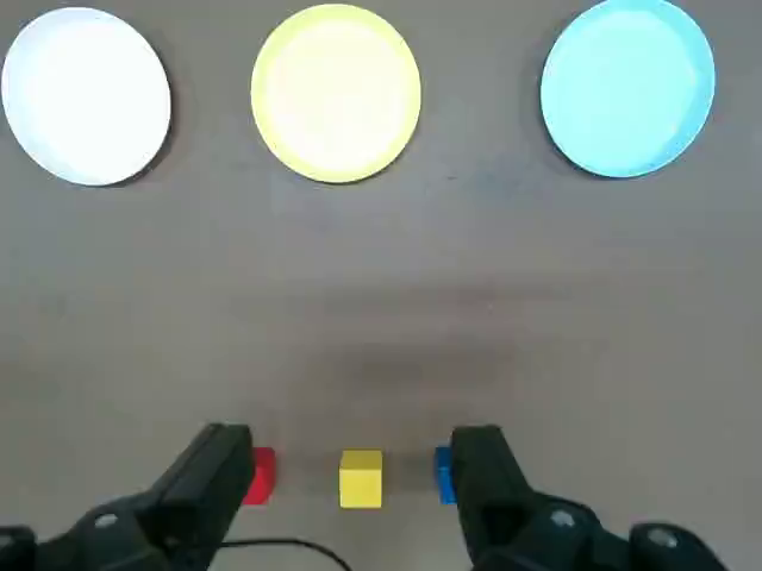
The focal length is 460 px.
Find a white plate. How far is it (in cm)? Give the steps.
Position in the image: (86, 86)
Edge pixels: (29, 153), (143, 39)
Apparent span = √((143 − 29)² + (153 − 39)²) = 161 px
Real span ≈ 18.2 cm
Distance = focal length × real span ÷ apparent span = 460 × 18.2 ÷ 161 = 52.0 cm
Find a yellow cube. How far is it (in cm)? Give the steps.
Position in the image: (361, 470)
Edge pixels: (360, 450), (360, 507)
Apparent span = 507 − 450 = 57 px
Real span ≈ 6.4 cm
Distance = focal length × real span ÷ apparent span = 460 × 6.4 ÷ 57 = 51.6 cm
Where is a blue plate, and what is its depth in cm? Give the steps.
Position in the image: (628, 76)
Edge pixels: (541, 88), (713, 88)
Apparent span = 713 − 541 = 172 px
Real span ≈ 18.8 cm
Distance = focal length × real span ÷ apparent span = 460 × 18.8 ÷ 172 = 50.3 cm
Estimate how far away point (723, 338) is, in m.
0.556
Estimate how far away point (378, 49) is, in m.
0.497
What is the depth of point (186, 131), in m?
0.518
